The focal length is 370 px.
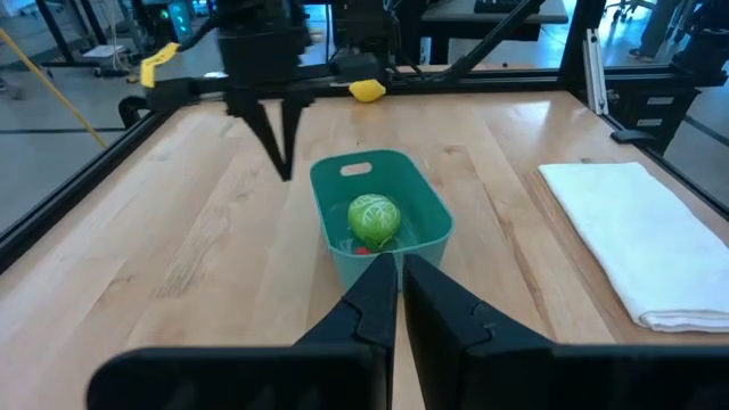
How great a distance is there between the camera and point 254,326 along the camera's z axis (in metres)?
0.285

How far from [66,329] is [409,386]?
10.65 inches

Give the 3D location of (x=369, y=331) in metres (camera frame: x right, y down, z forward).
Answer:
(0.000, 0.021, 0.062)

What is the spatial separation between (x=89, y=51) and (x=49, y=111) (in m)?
1.111

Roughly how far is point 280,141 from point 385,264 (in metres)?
0.450

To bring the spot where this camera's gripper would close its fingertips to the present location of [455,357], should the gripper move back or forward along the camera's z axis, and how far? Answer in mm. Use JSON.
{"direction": "back", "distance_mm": 46}

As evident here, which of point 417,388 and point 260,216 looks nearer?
point 417,388

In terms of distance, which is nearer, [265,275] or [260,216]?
[265,275]

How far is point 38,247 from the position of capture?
1.211ft

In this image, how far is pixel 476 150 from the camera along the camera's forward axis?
1.625ft

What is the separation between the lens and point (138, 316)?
297mm

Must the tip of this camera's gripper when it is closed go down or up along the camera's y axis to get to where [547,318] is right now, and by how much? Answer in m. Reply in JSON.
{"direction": "down", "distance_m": 0.065}

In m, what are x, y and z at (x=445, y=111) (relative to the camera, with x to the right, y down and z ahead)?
(0.128, -0.160, 0.602)

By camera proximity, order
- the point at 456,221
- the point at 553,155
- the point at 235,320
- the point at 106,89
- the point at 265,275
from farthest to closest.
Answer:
1. the point at 106,89
2. the point at 553,155
3. the point at 456,221
4. the point at 265,275
5. the point at 235,320

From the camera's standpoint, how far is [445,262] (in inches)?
13.10

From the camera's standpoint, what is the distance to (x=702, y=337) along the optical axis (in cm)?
26.4

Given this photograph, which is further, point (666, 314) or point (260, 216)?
point (260, 216)

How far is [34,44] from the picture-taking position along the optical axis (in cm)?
357.3

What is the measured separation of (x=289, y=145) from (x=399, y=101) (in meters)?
0.372

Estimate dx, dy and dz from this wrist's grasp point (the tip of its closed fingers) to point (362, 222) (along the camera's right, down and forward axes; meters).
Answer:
(-0.014, -0.007, 0.217)

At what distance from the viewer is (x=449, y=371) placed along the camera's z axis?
0.066 meters

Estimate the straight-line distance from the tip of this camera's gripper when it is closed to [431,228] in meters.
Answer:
0.218

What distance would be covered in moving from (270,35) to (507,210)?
0.929 ft

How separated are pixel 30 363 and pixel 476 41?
101.5 centimetres

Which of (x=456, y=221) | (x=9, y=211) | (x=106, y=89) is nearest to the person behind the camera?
(x=456, y=221)

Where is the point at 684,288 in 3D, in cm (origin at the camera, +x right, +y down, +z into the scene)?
(24.9, 6.3, 28.7)

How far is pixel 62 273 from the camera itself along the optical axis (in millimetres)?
338
